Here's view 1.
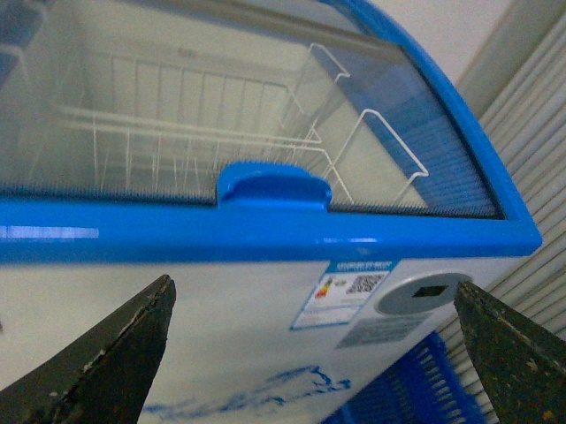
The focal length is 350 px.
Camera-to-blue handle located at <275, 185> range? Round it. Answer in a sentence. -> The blue handle located at <275, 185> is at a depth of 9 inches.
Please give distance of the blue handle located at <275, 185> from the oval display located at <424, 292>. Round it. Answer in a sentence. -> The actual distance between the blue handle located at <275, 185> and the oval display located at <424, 292> is close to 8 inches.
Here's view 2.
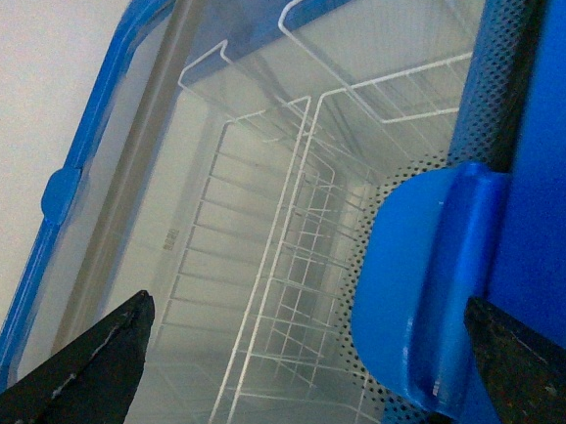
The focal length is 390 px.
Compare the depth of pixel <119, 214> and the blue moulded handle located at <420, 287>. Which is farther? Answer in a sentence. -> Looking at pixel <119, 214> and the blue moulded handle located at <420, 287>, the one further back is pixel <119, 214>.
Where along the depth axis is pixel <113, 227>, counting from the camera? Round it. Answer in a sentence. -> The camera's distance to pixel <113, 227> comes out to 11 inches.
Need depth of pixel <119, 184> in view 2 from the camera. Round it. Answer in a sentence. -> Relative to the camera, pixel <119, 184> in view 2 sits at a depth of 11 inches.
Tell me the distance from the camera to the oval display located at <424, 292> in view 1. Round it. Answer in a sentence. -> The camera is separated from the oval display located at <424, 292> in view 1 by 13 inches.
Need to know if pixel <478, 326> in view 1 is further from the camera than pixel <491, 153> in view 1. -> No.
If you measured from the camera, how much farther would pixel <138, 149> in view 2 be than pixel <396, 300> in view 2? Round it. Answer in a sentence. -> Pixel <138, 149> in view 2 sits deeper in the scene than pixel <396, 300> in view 2, by 7 inches.
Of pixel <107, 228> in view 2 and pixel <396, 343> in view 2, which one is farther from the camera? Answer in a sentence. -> Comparing pixel <107, 228> in view 2 and pixel <396, 343> in view 2, the more distant object is pixel <107, 228> in view 2.
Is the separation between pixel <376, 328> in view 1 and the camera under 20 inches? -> Yes.
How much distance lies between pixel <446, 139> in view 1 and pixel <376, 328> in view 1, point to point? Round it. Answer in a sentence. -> The real-world distance between pixel <446, 139> in view 1 and pixel <376, 328> in view 1 is approximately 9 inches.
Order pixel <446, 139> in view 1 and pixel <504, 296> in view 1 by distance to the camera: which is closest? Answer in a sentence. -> Between pixel <446, 139> in view 1 and pixel <504, 296> in view 1, the lens is nearest to pixel <446, 139> in view 1.
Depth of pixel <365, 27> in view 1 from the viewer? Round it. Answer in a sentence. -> From where the picture was taken, pixel <365, 27> in view 1 is about 21 inches away.
